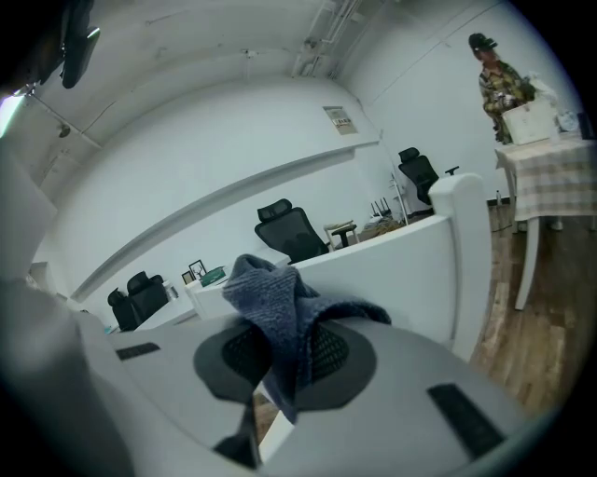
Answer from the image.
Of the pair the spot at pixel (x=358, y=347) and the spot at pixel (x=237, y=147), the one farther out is the spot at pixel (x=237, y=147).
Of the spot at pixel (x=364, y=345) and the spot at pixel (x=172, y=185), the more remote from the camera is the spot at pixel (x=172, y=185).
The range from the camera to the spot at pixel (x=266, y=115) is 139 centimeters.
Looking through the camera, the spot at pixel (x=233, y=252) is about 144 centimeters away.
